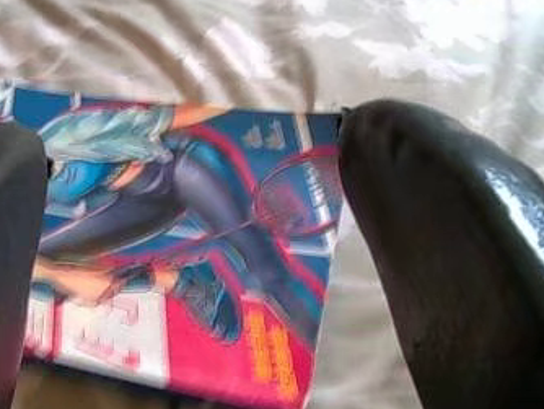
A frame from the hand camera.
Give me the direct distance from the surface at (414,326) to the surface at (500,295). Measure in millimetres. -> about 21mm
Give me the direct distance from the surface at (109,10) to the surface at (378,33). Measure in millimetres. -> about 170mm
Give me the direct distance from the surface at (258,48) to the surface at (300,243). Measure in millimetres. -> about 157mm
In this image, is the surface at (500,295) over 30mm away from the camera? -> yes
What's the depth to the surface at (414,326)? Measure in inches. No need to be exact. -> about 3in
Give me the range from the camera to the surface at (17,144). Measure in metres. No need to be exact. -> about 0.08m
